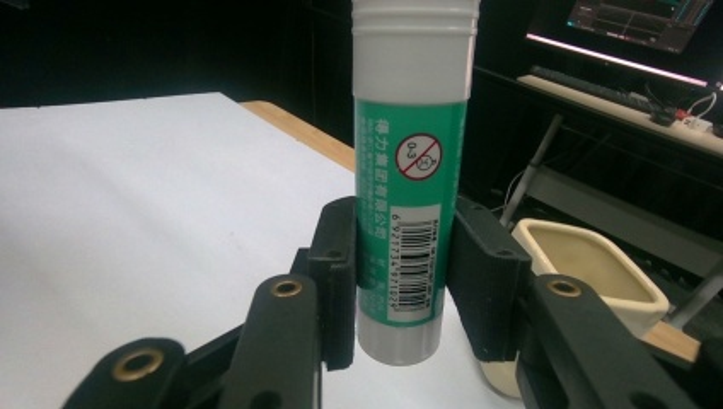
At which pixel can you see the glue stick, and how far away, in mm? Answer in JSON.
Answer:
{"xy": [411, 196], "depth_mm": 81}

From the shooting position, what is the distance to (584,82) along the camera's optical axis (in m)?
1.29

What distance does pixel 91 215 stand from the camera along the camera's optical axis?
31.7 centimetres

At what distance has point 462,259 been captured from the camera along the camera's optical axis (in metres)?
0.09

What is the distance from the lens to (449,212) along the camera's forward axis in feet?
0.28

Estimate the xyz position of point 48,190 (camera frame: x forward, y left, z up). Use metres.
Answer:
(0.330, 0.281, 0.013)

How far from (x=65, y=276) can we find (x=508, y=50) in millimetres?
1779

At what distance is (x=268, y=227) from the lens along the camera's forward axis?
36.2 centimetres

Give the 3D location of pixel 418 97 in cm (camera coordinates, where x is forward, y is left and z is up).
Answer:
(7.2, -1.1, 2.1)

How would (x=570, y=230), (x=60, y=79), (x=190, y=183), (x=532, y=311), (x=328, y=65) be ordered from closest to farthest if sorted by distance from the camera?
1. (x=532, y=311)
2. (x=570, y=230)
3. (x=190, y=183)
4. (x=60, y=79)
5. (x=328, y=65)

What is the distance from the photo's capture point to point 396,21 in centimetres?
6.9

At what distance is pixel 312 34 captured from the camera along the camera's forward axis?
1.30m

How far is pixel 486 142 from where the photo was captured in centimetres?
172.4

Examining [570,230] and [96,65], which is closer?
[570,230]

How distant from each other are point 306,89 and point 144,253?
1.22 meters

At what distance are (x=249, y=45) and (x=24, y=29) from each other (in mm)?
608

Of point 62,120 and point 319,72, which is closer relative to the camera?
point 62,120

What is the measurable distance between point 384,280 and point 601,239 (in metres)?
0.25
